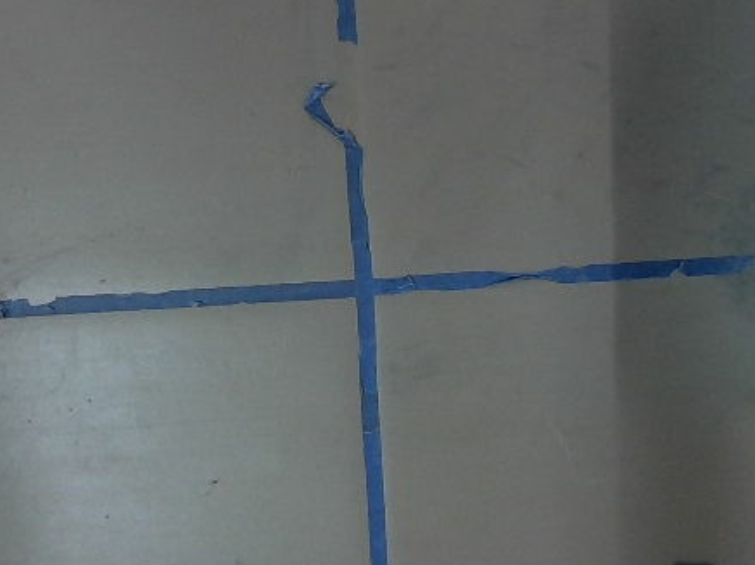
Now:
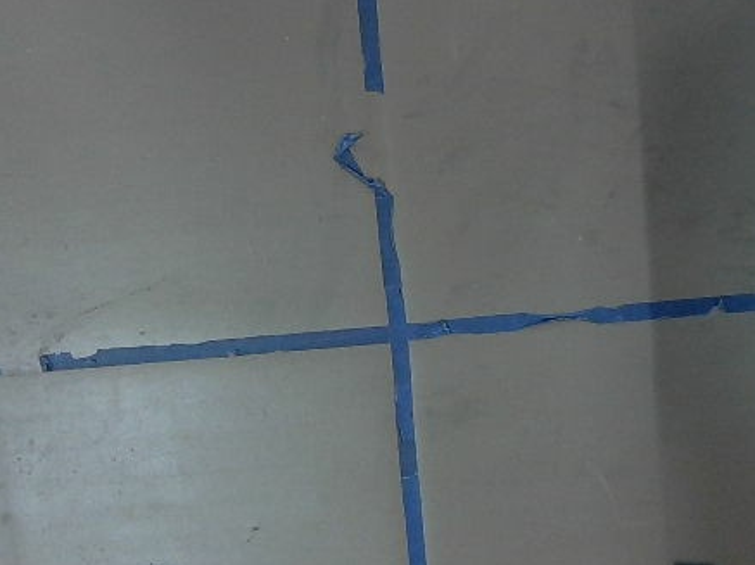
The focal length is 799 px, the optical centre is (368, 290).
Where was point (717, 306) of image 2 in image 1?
[678, 269]
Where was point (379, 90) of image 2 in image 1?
[352, 40]
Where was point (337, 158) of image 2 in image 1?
[308, 107]
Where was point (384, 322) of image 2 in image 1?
[350, 276]
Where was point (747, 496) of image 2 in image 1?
[699, 456]
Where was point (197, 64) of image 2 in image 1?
[166, 6]
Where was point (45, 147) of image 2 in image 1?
[5, 85]
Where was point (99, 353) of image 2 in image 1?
[57, 300]
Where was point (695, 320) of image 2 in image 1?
[656, 282]
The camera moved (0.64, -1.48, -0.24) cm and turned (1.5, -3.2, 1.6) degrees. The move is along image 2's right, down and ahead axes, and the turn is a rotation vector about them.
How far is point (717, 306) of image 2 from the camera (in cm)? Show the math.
Match in image 1: (678, 269)
Lens distortion: small
Corrected for the turn = (678, 269) rotated by (-1.5, 3.2, -1.6) degrees = (730, 280)
Disparity in y = 280 - 306 = -26 px
Pixels from centre = 280 - 290 = -10 px
Depth = (focal length * move down - pixels from centre * move ahead) / disparity = (799 * (-1.48) - (-10) * (-0.24)) / (-26) = (-1182.52 - 2.4) / (-26) = -1184.92 / (-26) = 45.6 cm
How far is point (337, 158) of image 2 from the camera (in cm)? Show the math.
Match in image 1: (308, 107)
Lens distortion: small
Corrected for the turn = (308, 107) rotated by (-1.5, 3.2, -1.6) degrees = (348, 130)
Disparity in y = 130 - 158 = -28 px
Pixels from centre = 130 - 290 = -160 px
Depth = (focal length * move down - pixels from centre * move ahead) / disparity = (799 * (-1.48) - (-160) * (-0.24)) / (-28) = (-1182.52 - 38.4) / (-28) = -1220.92 / (-28) = 43.6 cm
